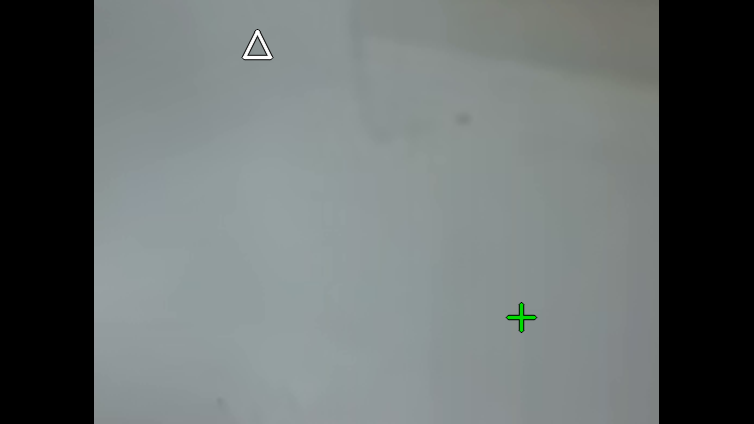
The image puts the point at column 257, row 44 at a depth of 38.5 cm.
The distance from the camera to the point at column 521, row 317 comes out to 35.8 cm.
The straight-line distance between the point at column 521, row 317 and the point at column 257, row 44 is 11.1 cm.
